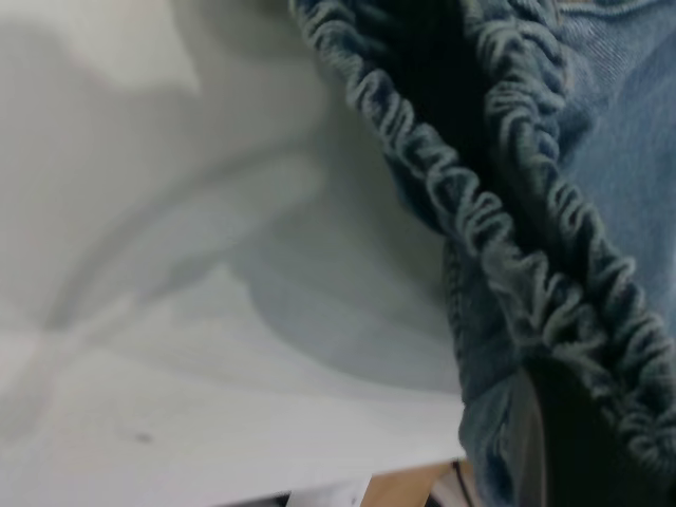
farther of the spot at 439,365 and the spot at 213,148: the spot at 439,365
the spot at 413,427 depth: 30.5 cm
more remote of the spot at 19,258 and the spot at 155,350: the spot at 155,350
the spot at 72,278-to-spot at 454,388 depth gap: 13.3 cm
